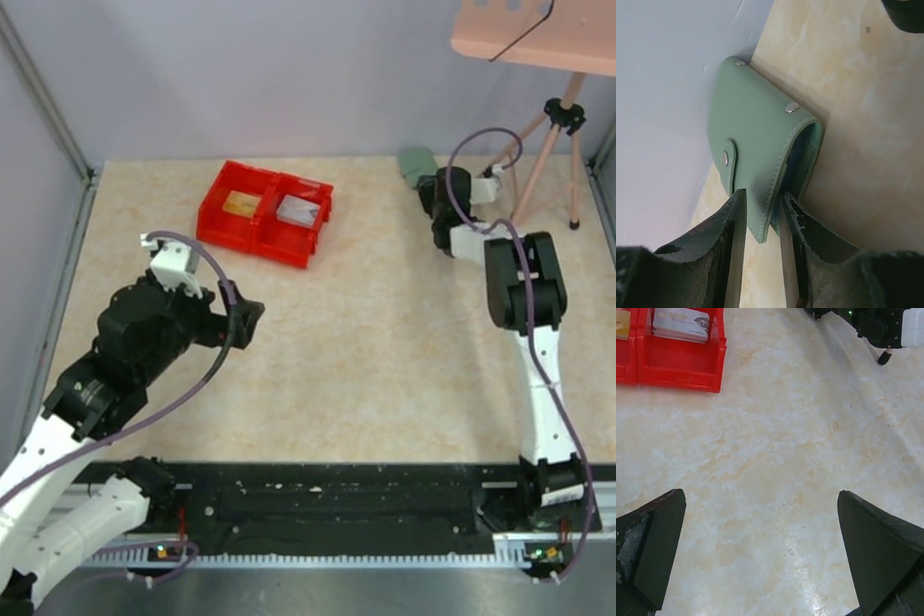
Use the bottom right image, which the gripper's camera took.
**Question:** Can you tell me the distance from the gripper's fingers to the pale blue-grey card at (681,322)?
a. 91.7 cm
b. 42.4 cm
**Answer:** b

